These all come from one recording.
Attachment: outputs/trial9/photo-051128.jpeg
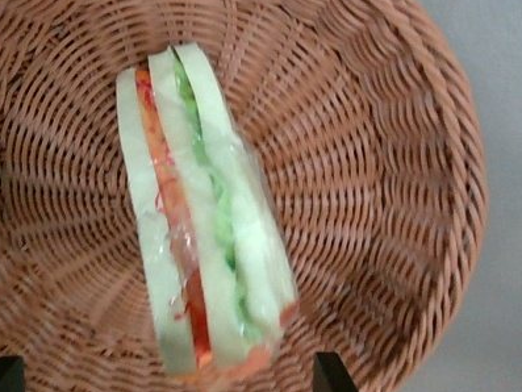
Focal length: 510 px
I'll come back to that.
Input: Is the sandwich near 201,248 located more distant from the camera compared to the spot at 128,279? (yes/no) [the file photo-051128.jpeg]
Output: No.
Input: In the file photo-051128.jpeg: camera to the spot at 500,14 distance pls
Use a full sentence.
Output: Along the camera's viewing axis, the spot at 500,14 is 0.263 m out.
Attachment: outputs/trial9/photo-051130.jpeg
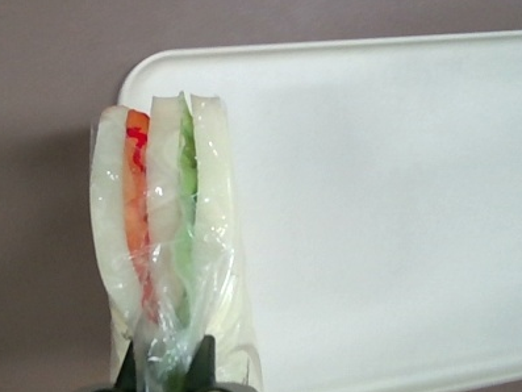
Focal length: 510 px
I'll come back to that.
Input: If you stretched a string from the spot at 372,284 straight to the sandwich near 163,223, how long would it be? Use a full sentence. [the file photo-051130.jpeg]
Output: The direct distance between the spot at 372,284 and the sandwich near 163,223 works out to 0.256 m.
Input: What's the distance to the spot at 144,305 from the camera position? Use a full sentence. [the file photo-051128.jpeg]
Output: The z-distance from the camera to the spot at 144,305 is 0.305 m.
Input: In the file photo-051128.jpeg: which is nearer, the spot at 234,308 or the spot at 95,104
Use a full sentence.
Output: Comparing the spot at 234,308 and the spot at 95,104, the smaller distance from the camera belongs to the spot at 234,308.
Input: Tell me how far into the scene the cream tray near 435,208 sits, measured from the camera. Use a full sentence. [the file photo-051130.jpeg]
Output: From where the picture was taken, the cream tray near 435,208 is about 0.376 m away.
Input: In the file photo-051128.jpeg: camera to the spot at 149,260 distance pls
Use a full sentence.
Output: The spot at 149,260 has a depth from the camera of 0.193 m.
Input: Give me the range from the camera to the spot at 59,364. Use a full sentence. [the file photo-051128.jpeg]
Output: Looking through the camera, the spot at 59,364 is about 0.297 m away.
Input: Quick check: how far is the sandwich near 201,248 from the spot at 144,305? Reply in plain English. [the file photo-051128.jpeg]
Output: Straight-line distance, the sandwich near 201,248 to the spot at 144,305: 0.132 m.
